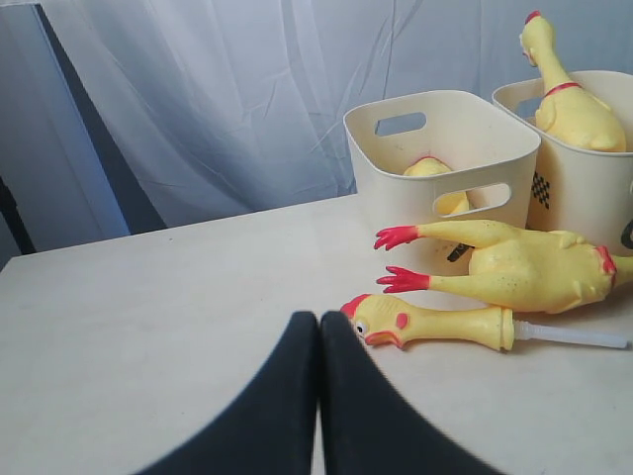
Operator: is the spot at pixel (175, 123) nearer to camera compared to the spot at pixel (311, 258)
Robot: No
Operator: Could you work out the distance between the spot at pixel (311, 258) and the spot at pixel (288, 48)? Roughly is fine.
Robot: I get 36 centimeters.
Operator: the depth at the spot at pixel (356, 219)? Roughly is fine.
Robot: 70 centimeters from the camera.
Operator: How far off is the spot at pixel (172, 193) from whoever took this picture? Roughly is fine.
Robot: Around 105 centimeters.
Operator: please estimate depth for the spot at pixel (182, 180)
Roughly is fine.
Robot: It's roughly 103 centimeters from the lens.
Operator: In this image, which is closer: the spot at pixel (121, 392) or the spot at pixel (288, 48)?
Robot: The nearer one is the spot at pixel (121, 392).
